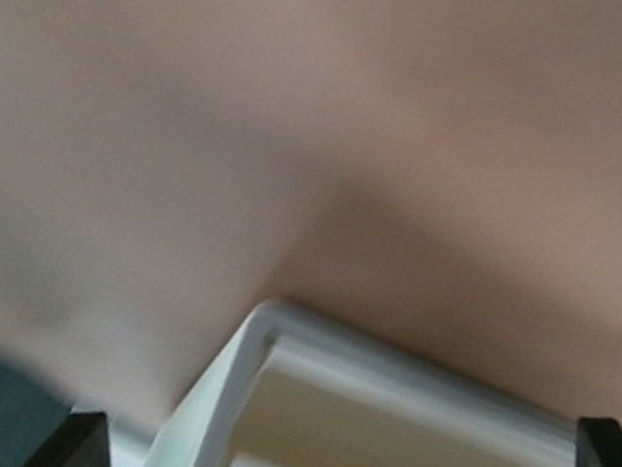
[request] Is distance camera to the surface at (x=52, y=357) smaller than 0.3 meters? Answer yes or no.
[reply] no
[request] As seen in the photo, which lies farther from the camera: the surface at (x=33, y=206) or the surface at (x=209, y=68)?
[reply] The farther one is the surface at (x=33, y=206).
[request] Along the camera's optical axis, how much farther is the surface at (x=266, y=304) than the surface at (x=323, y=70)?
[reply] 0.177 meters.
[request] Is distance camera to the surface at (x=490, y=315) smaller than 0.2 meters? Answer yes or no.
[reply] no
